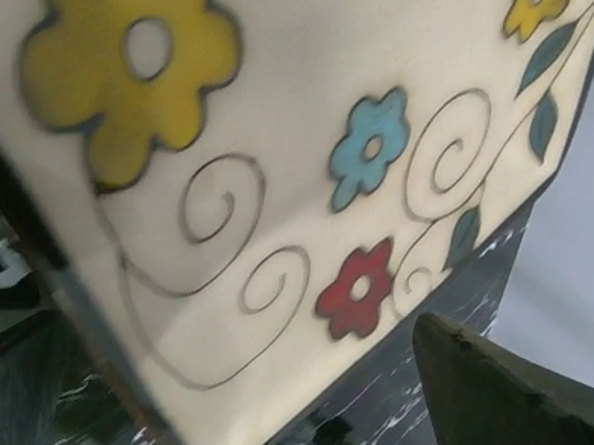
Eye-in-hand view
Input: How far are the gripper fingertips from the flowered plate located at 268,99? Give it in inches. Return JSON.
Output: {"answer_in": 2.2}
